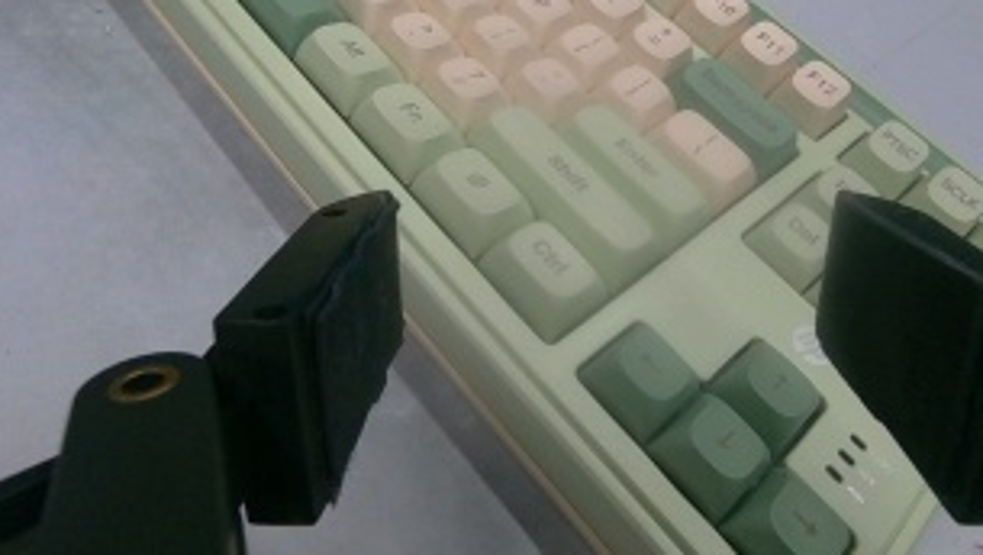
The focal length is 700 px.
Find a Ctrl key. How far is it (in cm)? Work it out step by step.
Location: (539, 275)
Opposite edges: (509, 237), (580, 317)
Apparent size = √((580 - 509)² + (317 - 237)²) = 107 px
Physical size ≈ 2.2 cm
Depth = focal length × physical size / apparent size = 700 × 2.2 / 107 = 14.4 cm
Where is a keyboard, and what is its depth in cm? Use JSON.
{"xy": [468, 53], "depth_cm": 18.1}
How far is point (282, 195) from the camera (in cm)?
16.9
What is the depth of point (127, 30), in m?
0.187
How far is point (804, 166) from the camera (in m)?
0.188
